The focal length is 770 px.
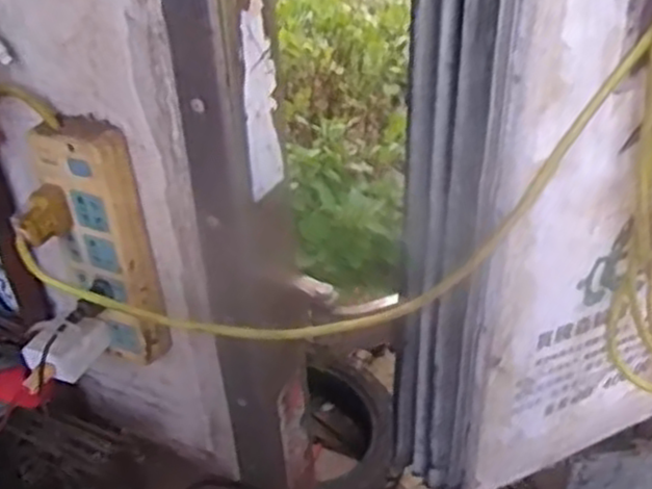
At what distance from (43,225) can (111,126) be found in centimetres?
9.8

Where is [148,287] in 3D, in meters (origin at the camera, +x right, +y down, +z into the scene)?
(-0.157, 0.039, 0.684)

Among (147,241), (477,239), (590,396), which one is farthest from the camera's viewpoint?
(590,396)

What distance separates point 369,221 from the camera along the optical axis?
1007mm

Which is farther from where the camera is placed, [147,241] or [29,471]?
[29,471]

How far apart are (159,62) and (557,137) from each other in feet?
0.958

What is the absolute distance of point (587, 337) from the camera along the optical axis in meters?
0.711

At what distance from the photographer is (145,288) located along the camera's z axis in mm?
682

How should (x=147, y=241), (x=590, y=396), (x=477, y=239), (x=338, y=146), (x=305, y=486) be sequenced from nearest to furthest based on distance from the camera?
(x=477, y=239) < (x=147, y=241) < (x=590, y=396) < (x=305, y=486) < (x=338, y=146)

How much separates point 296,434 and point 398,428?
4.32 inches

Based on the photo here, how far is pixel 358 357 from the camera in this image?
1.409 meters

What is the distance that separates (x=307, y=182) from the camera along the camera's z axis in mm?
1081

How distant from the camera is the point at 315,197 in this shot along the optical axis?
1.069 meters

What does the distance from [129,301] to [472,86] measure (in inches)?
13.42

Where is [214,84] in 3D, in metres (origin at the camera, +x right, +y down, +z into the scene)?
(-0.080, -0.114, 0.571)

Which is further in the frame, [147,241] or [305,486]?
[305,486]

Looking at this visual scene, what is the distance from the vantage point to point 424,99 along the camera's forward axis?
23.38 inches

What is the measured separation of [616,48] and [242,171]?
28.7cm

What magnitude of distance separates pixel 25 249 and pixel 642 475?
825 millimetres

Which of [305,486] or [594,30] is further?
[305,486]

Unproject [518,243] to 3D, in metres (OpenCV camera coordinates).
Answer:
(0.150, 0.000, 0.602)

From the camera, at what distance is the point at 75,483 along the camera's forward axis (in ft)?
2.642

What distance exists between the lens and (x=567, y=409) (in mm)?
760
